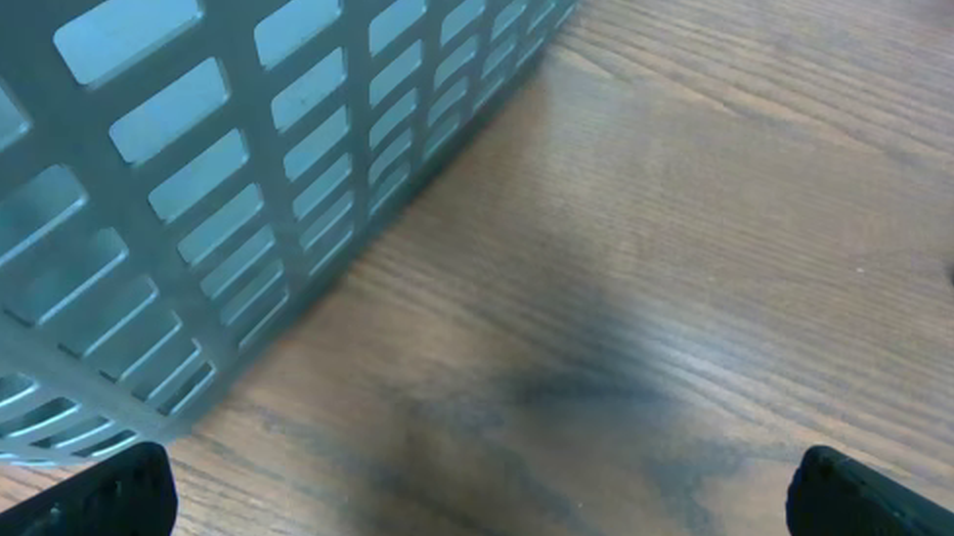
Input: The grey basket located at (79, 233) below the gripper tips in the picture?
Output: No.
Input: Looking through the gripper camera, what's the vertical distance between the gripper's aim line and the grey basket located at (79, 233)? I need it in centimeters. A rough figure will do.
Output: Should be 2 centimetres up.
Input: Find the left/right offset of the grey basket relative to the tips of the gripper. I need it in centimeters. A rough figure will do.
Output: About 8 centimetres left, I think.
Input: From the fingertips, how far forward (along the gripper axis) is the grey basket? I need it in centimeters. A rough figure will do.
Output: Estimated 4 centimetres.
